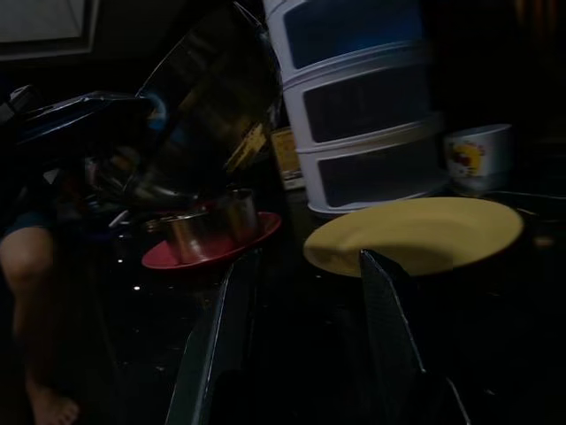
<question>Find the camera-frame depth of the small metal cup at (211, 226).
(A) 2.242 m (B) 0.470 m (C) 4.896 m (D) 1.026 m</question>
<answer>(B)</answer>
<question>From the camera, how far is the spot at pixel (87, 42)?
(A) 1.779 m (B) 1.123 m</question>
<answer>(B)</answer>
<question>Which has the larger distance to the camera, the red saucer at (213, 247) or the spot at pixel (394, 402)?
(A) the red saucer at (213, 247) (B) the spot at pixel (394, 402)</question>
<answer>(A)</answer>
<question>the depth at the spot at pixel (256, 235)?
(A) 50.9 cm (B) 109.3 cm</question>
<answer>(A)</answer>
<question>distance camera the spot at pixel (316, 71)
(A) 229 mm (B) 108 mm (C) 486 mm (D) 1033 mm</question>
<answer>(C)</answer>
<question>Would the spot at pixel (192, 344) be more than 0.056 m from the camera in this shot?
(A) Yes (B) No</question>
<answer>(A)</answer>
